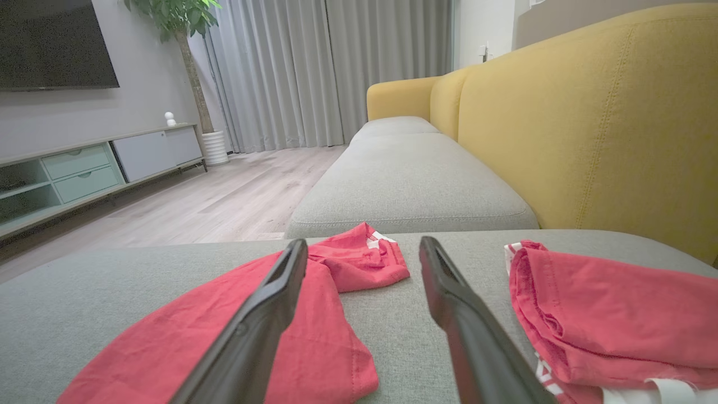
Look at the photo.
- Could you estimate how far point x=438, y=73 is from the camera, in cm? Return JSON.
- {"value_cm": 308.1}
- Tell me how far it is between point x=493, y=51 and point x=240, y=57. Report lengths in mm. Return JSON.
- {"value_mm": 2885}
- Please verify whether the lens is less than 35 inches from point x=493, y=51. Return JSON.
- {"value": false}
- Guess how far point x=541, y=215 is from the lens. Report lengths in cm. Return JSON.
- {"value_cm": 58.8}
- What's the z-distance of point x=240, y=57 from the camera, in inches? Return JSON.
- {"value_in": 128.2}
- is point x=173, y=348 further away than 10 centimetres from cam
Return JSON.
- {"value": true}
